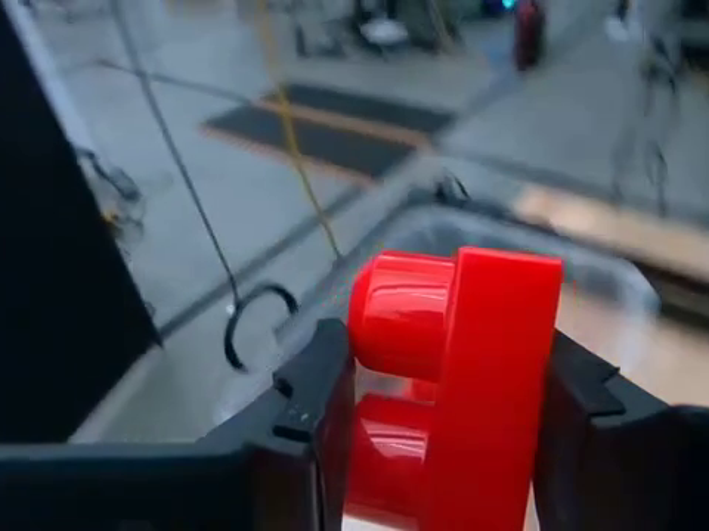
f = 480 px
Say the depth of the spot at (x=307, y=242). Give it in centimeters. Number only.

191.5

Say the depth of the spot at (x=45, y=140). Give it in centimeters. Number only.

110.8

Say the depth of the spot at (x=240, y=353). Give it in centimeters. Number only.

139.3

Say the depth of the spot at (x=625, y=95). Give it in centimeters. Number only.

291.2

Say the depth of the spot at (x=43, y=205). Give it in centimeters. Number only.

113.7

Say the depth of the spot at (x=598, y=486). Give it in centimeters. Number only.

6.0

